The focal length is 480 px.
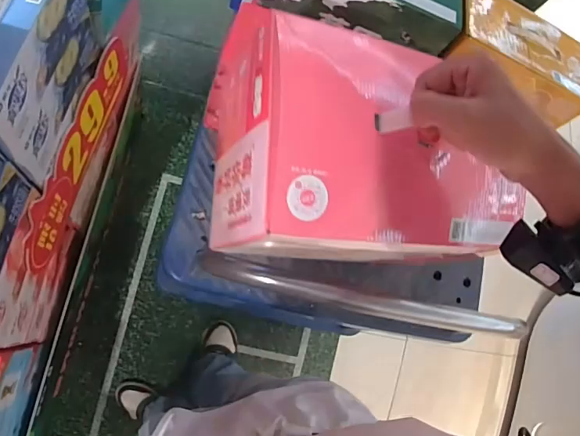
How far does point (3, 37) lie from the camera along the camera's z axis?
443 mm

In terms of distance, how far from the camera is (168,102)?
1.506 m

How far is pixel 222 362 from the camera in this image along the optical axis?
119.6 centimetres

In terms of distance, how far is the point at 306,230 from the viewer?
0.341m

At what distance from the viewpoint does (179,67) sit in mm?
1565

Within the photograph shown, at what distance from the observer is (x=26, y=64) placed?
476mm

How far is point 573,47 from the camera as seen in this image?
68.9cm

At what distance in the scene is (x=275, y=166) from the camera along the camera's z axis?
1.083 feet

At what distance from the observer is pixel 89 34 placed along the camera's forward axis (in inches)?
25.86
